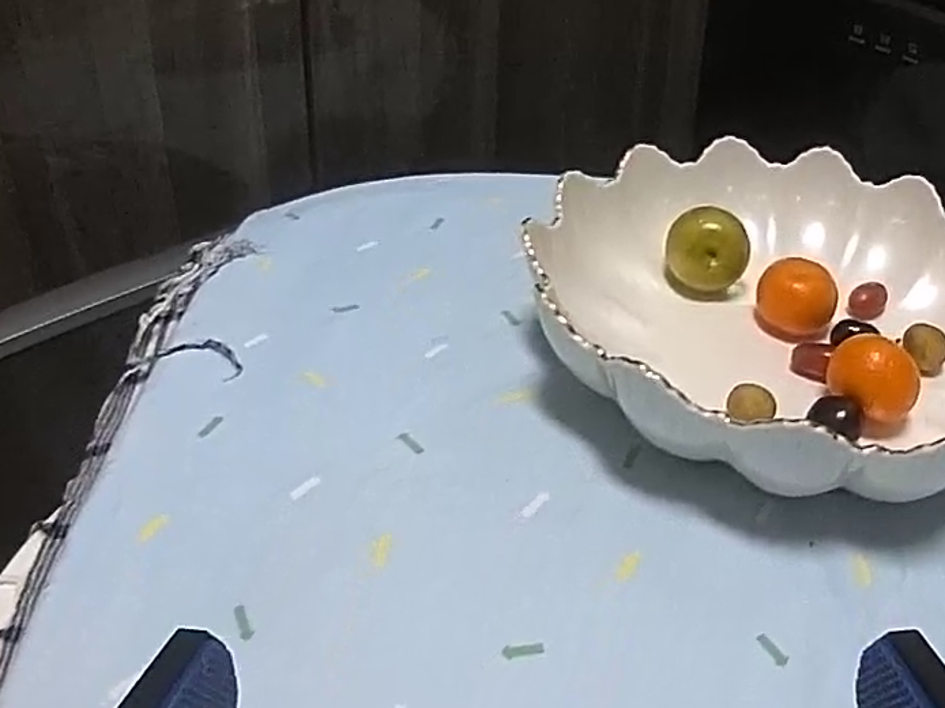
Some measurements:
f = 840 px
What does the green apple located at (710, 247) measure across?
4.7 cm
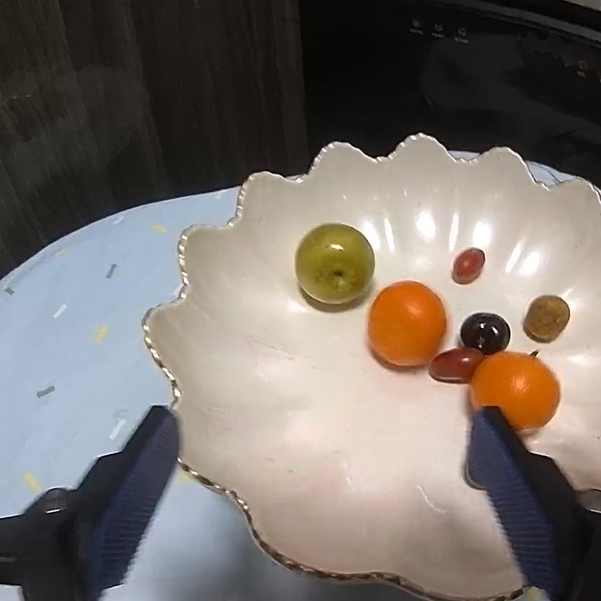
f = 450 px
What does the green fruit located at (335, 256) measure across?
4.6 cm
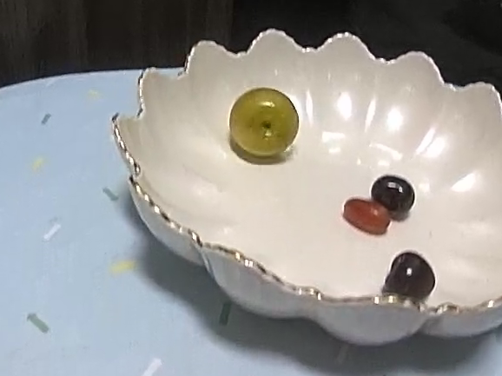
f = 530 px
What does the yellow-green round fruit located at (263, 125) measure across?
4.8 cm
